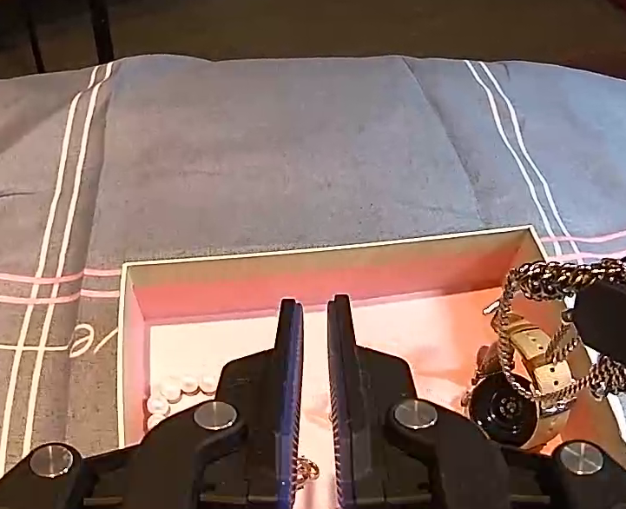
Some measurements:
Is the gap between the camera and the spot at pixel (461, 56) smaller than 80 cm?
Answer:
No
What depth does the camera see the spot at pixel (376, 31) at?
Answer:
Estimated at 1.387 m.
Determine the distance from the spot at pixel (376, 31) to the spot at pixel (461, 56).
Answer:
Estimated: 0.249 m.
